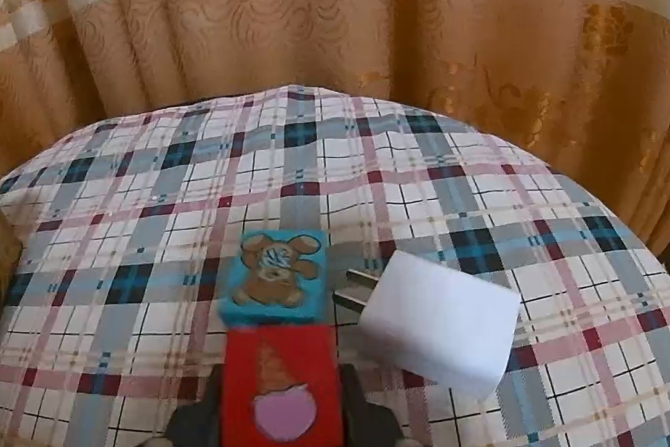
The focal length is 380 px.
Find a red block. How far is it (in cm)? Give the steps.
Position in the image: (282, 401)
Endpoints: (221, 403), (340, 403)
Apparent span = 340 − 221 = 119 px
Actual span ≈ 3.1 cm
Depth = focal length × actual span ÷ apparent span = 380 × 3.1 ÷ 119 = 9.9 cm
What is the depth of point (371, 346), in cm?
12.8
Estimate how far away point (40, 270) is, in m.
0.191
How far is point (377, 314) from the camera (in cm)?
12.1
